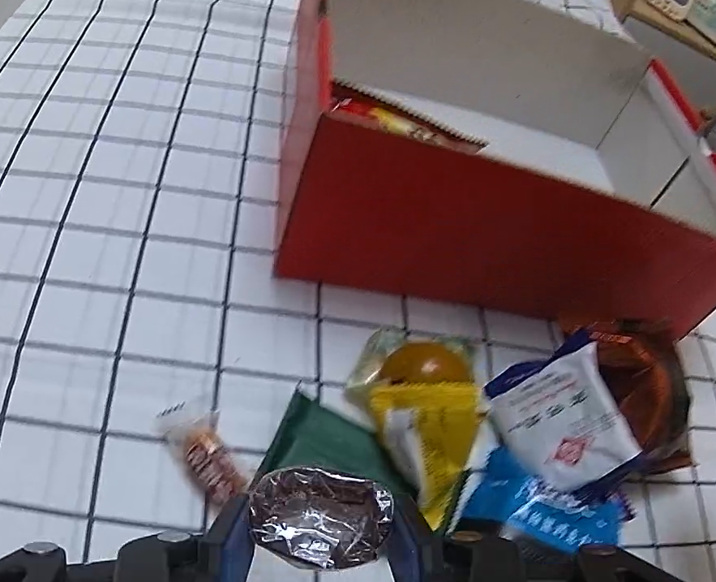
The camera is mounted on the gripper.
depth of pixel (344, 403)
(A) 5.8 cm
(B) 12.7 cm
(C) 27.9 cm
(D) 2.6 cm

C

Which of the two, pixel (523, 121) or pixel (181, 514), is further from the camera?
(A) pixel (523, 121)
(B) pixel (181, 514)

A

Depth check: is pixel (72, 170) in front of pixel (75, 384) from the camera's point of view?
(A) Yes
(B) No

B

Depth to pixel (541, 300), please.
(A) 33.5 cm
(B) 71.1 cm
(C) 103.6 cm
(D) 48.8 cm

A

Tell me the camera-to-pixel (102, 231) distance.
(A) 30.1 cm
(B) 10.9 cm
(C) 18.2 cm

A

